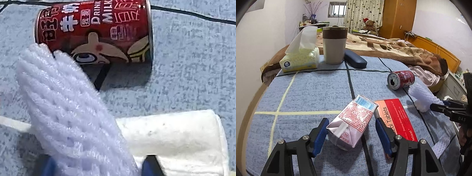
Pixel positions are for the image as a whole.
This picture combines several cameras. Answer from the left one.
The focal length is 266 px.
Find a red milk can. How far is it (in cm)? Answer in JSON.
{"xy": [96, 25], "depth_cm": 18.0}
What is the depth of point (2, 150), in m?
0.18
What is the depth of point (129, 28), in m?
0.18
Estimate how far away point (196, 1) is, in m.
0.25
